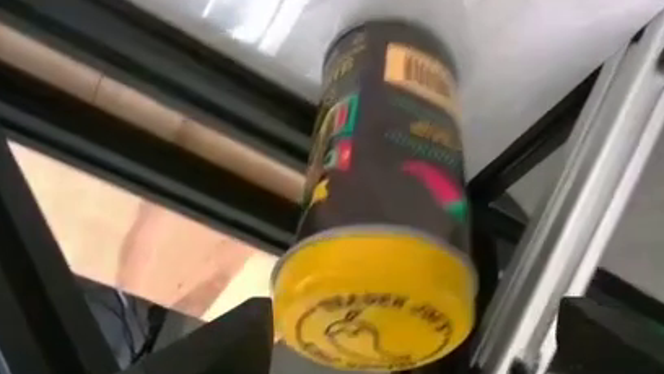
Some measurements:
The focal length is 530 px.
the camera and the surface at (306, 124) more than 40cm apart? (yes/no)
no
Of the surface at (342, 313) and the surface at (474, 353), which lies nearer to the camera?
the surface at (342, 313)
Distance from camera to the surface at (223, 221): does it exceed 10cm? (yes/no)
yes
Give me the range from the camera to the surface at (323, 52).
about 20cm
